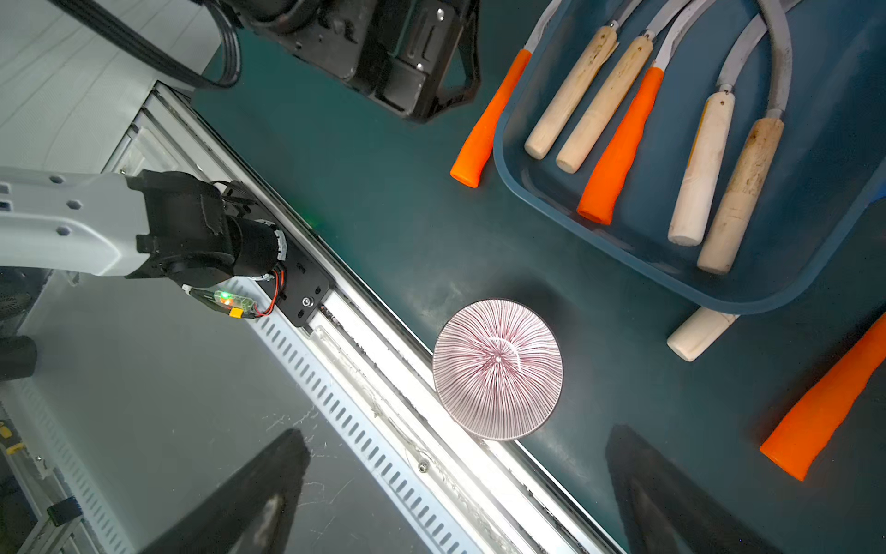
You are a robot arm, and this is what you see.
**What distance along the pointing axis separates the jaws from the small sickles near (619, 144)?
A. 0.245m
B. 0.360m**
A.

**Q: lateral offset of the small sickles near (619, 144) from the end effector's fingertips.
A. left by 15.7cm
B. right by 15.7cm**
B.

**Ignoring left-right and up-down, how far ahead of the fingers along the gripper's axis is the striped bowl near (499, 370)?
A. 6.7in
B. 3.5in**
A.

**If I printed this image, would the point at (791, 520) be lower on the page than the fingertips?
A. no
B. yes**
B.

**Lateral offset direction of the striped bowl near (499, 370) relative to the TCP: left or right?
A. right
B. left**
A.

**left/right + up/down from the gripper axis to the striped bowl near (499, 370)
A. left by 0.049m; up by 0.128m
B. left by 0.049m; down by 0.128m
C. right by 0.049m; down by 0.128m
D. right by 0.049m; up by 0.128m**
C.

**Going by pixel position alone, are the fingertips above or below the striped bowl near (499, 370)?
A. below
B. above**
A.

